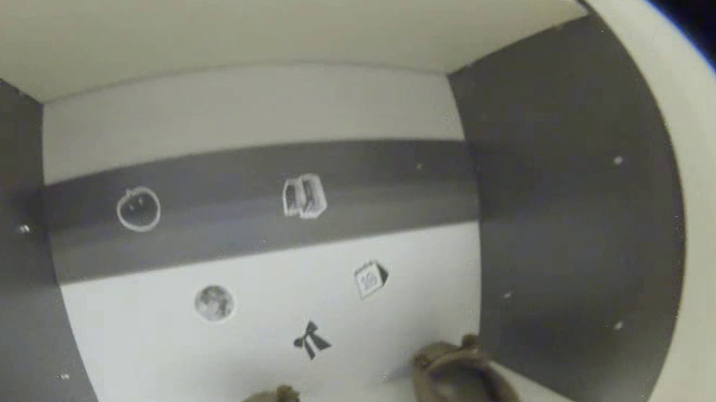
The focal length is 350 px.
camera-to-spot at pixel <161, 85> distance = 314 mm.
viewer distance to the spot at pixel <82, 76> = 254 mm.
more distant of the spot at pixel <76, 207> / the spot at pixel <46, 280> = The spot at pixel <76, 207>.
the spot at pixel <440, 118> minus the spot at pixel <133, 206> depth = 142 mm.
